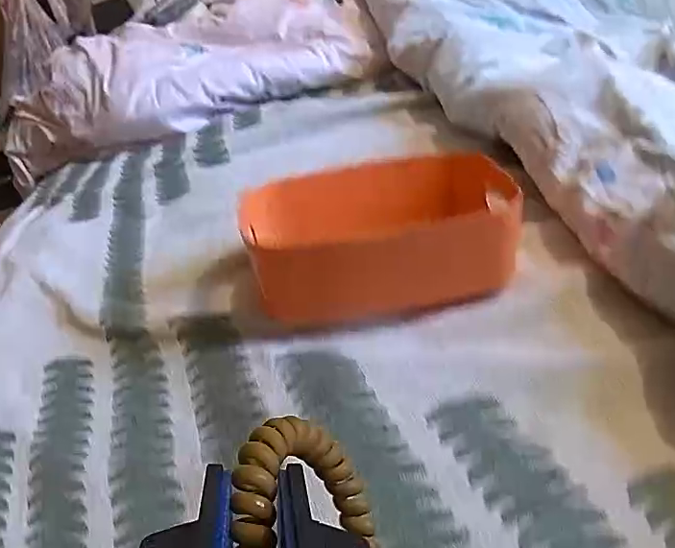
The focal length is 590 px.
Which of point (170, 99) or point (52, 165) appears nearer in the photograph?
point (170, 99)

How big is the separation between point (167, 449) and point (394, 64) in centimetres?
76.9

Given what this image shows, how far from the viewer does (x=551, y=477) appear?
27.0cm

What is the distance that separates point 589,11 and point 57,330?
1.106 m

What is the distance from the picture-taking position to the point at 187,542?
83 millimetres

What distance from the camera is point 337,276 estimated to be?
0.389 metres

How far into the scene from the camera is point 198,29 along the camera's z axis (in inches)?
41.15

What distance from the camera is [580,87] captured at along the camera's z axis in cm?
51.6

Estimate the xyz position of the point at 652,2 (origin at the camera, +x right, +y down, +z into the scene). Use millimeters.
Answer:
(675, -577, 1031)

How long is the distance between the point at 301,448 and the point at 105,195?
28.93 inches

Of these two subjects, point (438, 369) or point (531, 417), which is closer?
point (531, 417)

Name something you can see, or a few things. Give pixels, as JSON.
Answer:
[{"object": "tan spiral coil bracelet", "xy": [311, 458]}, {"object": "orange bin", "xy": [378, 231]}]

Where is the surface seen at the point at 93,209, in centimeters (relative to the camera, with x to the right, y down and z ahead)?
(-32.1, -9.1, 74.3)

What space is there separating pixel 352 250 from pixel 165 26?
0.942m

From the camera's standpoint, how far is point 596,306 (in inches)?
15.18

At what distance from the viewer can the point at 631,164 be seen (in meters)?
0.429

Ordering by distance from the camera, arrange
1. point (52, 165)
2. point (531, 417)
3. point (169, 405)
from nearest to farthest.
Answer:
point (531, 417), point (169, 405), point (52, 165)

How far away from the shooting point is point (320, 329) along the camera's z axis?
1.386ft
